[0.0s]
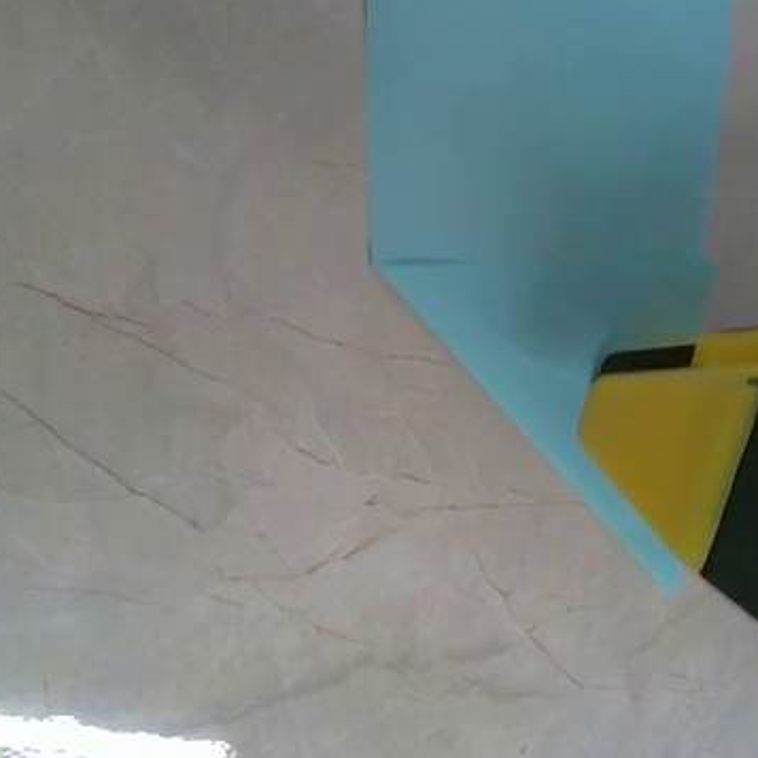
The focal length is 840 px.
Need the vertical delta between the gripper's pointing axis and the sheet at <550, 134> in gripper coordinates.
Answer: 1.5 in up.
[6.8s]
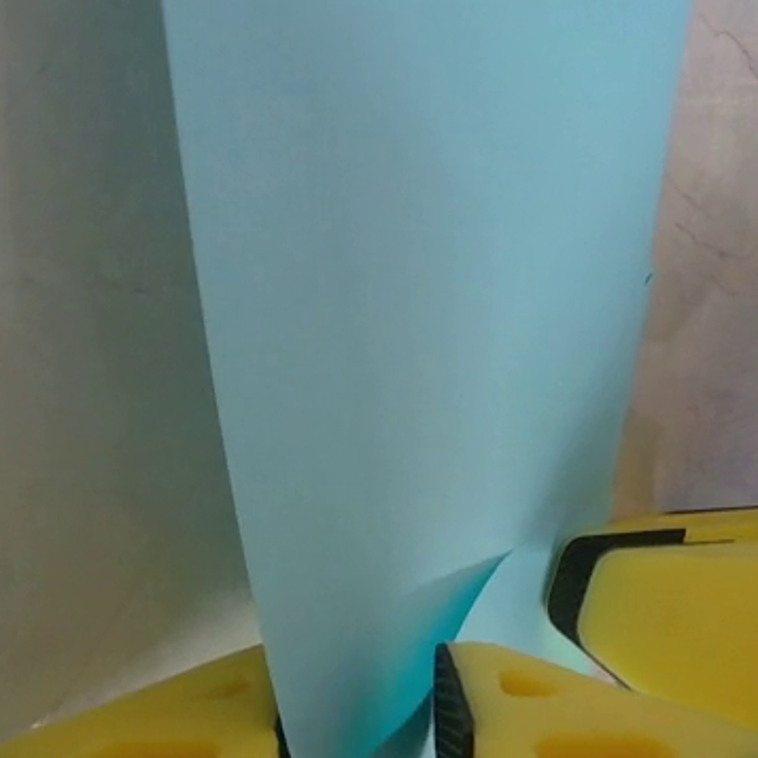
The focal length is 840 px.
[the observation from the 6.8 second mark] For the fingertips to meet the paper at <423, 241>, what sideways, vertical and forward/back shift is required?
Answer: 0.2 in to the right, 1.7 in up and 1.1 in forward.
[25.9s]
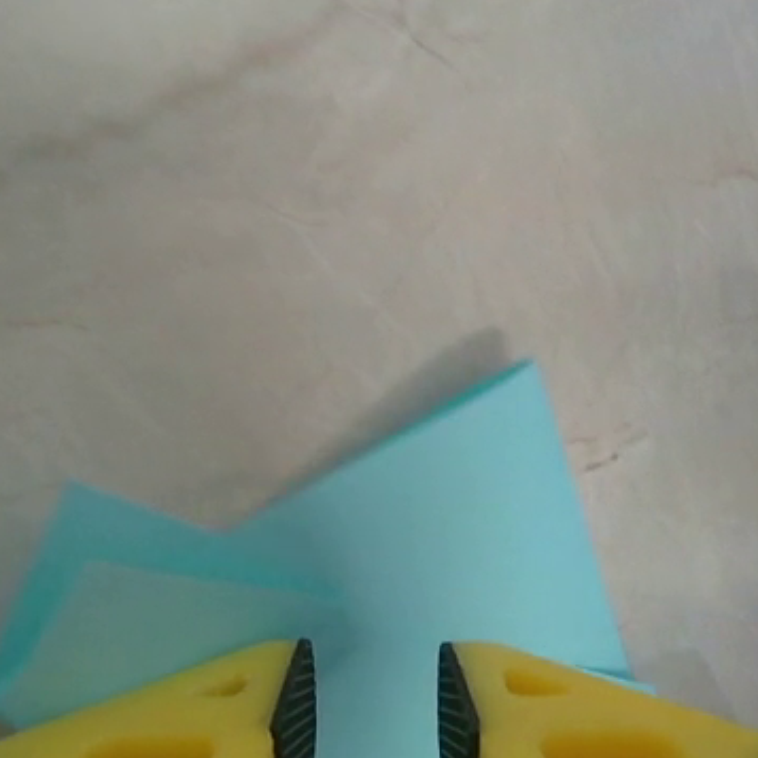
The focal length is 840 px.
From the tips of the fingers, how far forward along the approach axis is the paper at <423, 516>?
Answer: 0.9 in.
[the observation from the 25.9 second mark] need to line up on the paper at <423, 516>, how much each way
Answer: 0.3 in to the right and 0.3 in up.
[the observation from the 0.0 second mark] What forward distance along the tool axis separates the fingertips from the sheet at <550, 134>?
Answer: 4.9 in.
